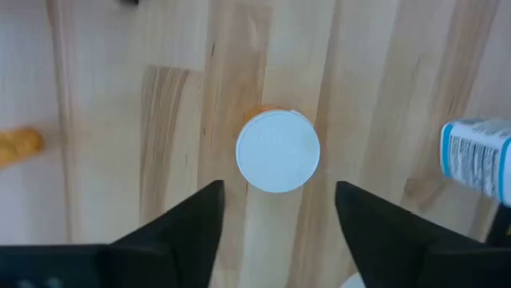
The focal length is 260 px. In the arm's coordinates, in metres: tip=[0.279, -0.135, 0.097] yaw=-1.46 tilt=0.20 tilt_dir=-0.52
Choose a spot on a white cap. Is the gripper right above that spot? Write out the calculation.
White cap: pixel (277, 145)
Going straight down, the gripper lands at: (270, 172)
Gap right in the picture ~ 0.003 m
Gap up in the picture ~ 0.015 m
Picture right, in the arm's axes = (cos(yaw), sin(yaw)) = (cos(-1.46), sin(-1.46)) = (0.111, -0.994)
Picture up, in the arm's axes = (-sin(yaw), cos(yaw)) = (0.994, 0.111)
Move = gap right * picture right + gap up * picture up = 0.003 * (0.111, -0.994) + 0.015 * (0.994, 0.111) = (0.015, -0.001) m
New position = tip + move = (0.279, -0.135) + (0.015, -0.001) = (0.294, -0.136) m
Length of the move = sqrt(0.015**2 + (-0.001)**2) = 0.015 m
Lined up (within 0.02 m)? 0.015 < 0.02, so yes
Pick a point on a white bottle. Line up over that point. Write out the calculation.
White bottle: pixel (476, 138)
Going straight down, the gripper lands at: (270, 172)
Gap right in the picture ~ 0.146 m
Gap up in the picture ~ 0.012 m
Picture right, in the arm's axes = (cos(yaw), sin(yaw)) = (cos(-1.46), sin(-1.46)) = (0.111, -0.994)
Picture up, in the arm's axes = (-sin(yaw), cos(yaw)) = (0.994, 0.111)
Move = gap right * picture right + gap up * picture up = 0.146 * (0.111, -0.994) + 0.012 * (0.994, 0.111) = (0.028, -0.144) m
New position = tip + move = (0.279, -0.135) + (0.028, -0.144) = (0.307, -0.279) m
Length of the move = sqrt(0.028**2 + (-0.144)**2) = 0.147 m
Lined up already (within 0.02 m)? 0.147 >= 0.02, so no
